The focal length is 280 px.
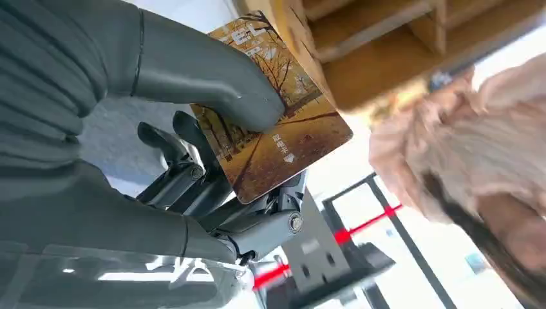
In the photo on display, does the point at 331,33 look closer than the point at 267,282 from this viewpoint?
Yes

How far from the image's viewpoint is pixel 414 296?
2997 mm

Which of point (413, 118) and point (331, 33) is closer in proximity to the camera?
point (331, 33)

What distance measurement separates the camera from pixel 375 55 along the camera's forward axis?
0.249 metres

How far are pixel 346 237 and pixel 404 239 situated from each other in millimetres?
2418

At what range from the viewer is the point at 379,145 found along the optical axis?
94.1cm

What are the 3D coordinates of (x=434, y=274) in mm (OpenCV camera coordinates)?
(1735, 1268, 2964)

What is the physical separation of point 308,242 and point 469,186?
22.12 inches

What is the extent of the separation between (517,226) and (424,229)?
2771 millimetres

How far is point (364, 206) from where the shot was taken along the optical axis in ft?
11.017

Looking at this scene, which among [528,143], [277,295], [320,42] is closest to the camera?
[320,42]

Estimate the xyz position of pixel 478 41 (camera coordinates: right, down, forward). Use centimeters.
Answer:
(16.9, -9.5, 22.8)

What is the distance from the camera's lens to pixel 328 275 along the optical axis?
0.984 m

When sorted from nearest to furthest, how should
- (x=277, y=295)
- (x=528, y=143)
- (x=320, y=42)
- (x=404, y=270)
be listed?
(x=320, y=42) → (x=528, y=143) → (x=277, y=295) → (x=404, y=270)

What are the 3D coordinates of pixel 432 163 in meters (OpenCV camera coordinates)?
(0.514, 0.023, 0.895)

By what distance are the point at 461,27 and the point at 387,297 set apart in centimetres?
350.4

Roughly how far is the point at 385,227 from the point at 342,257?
8.706 feet

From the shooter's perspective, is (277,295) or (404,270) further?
(404,270)

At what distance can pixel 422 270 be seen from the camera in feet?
9.999

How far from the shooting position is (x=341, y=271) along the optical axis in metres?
0.979

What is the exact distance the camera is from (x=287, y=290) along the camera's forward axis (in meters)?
1.044

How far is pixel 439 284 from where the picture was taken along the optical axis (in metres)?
2.916

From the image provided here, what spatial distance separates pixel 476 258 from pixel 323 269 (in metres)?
2.775
